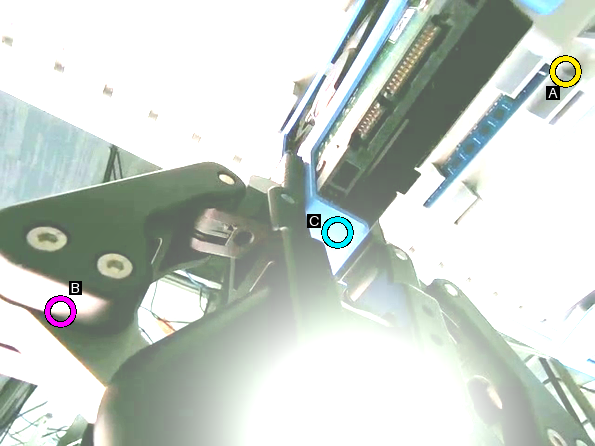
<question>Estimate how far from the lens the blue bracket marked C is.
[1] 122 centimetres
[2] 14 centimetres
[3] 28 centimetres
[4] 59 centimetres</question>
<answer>2</answer>
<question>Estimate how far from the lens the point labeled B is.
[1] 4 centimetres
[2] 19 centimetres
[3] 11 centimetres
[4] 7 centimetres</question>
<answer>4</answer>
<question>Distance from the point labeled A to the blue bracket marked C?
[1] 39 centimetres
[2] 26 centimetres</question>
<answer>2</answer>
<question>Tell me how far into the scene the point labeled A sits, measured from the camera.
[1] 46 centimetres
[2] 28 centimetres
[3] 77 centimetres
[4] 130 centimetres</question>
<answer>2</answer>
